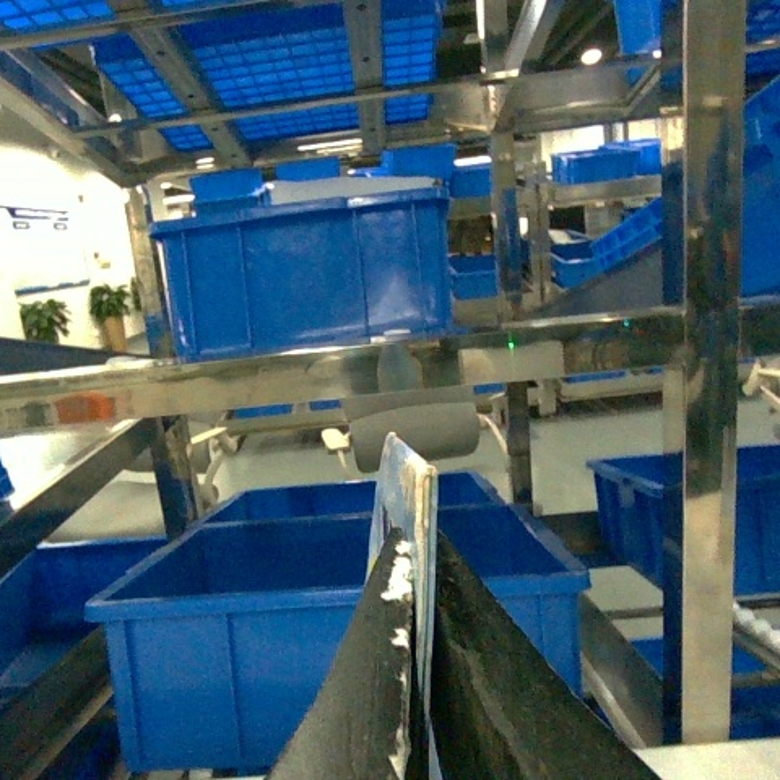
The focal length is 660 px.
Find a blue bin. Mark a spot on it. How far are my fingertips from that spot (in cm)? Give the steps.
Where the fingertips would meet: pixel (414, 552), depth ≈ 10.0 cm
Blue bin: pixel (361, 260), depth ≈ 75.1 cm
Ahead = object depth - fingertip depth = 75.1 - 10.0 = 65.1 cm
Right of the fingertips ≈ -0.4 cm
Down from the fingertips ≈ -18.7 cm
Total distance = √(ahead² + right² + down²) = √(65.1² + (-0.4)² + (-18.7)²) = 67.7 cm
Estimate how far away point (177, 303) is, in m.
0.768
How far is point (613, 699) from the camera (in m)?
0.745
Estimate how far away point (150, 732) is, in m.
0.636
